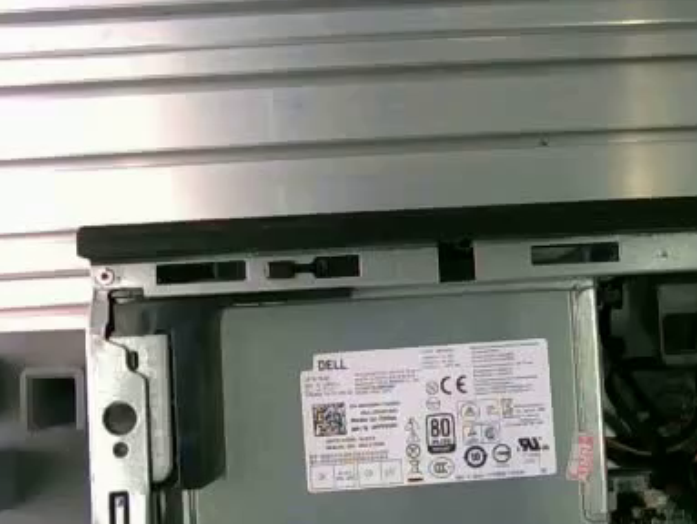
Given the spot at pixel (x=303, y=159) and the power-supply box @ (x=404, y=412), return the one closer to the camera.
The power-supply box @ (x=404, y=412) is closest.

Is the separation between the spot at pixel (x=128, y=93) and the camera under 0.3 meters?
No.

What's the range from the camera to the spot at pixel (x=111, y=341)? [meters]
I'd estimate 0.213 meters.

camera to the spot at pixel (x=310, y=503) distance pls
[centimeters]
Estimated at 21.7 centimeters.

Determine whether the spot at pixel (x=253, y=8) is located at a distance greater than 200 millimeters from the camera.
Yes.

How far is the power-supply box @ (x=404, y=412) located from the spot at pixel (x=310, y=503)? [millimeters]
Close to 40 millimeters.

